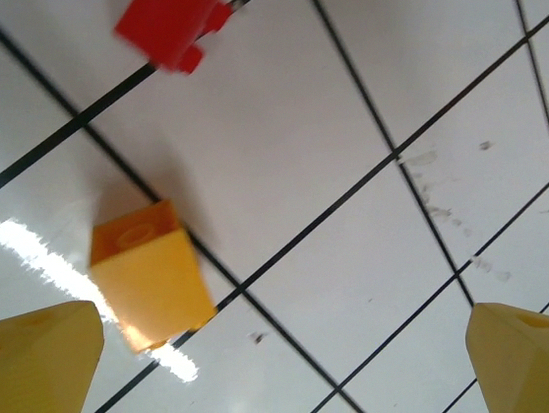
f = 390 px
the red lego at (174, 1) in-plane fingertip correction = 28 millimetres to the left; 69 millimetres up.
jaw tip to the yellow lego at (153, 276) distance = 56 millimetres.
